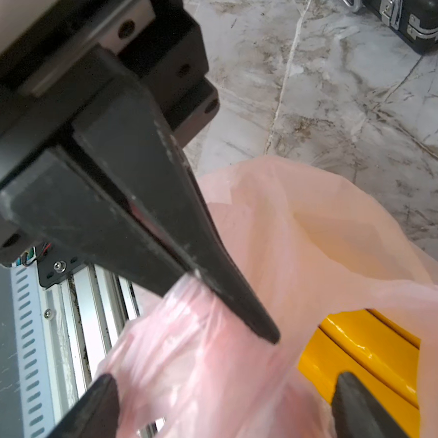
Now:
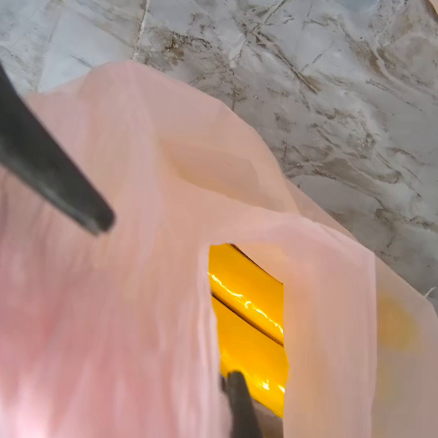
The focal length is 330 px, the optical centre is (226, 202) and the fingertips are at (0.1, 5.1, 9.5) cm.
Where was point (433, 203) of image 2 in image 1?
out of view
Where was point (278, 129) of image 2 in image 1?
[400, 194]
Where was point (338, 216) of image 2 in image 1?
out of view
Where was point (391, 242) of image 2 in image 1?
out of view
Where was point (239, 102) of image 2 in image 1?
[361, 171]
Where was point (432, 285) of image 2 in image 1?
out of view
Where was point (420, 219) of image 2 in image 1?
out of view
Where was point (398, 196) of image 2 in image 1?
out of view
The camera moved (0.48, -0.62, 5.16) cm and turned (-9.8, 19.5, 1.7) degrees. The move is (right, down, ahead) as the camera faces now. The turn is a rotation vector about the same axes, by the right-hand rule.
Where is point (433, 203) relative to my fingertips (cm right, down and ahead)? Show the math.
Match in image 1: out of view, so can't triangulate
Depth by eye ≈ 27.2 cm
Right of the camera = (x − centre x) × depth ÷ focal length = (433 − 226) × 27.2 ÷ 330 = 17.1 cm
Down from the camera = (y − centre y) × depth ÷ focal length = (203 − 202) × 27.2 ÷ 330 = 0.1 cm
Offset = (right, down, depth) − fingertips = (17.1, 0.1, 27.2) − (0.1, 5.1, 9.5) = (17.0, -5.0, 17.7) cm
Between the fingers? no
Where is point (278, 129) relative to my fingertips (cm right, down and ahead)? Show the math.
Match in image 1: (400, 194)
Lens distortion: small
Corrected for the turn = (400, 194) rotated by (9.8, -19.5, -1.7) degrees = (275, 137)
Parallax in y = 137 − 129 = 8 px, too small to triangulate
Depth by eye ≈ 28.7 cm
Right of the camera ≈ 4.5 cm
Down from the camera ≈ -6.0 cm
Offset = (right, down, depth) − fingertips = (4.5, -6.0, 28.7) − (0.1, 5.1, 9.5) = (4.4, -11.1, 19.2) cm
Between the fingers? no
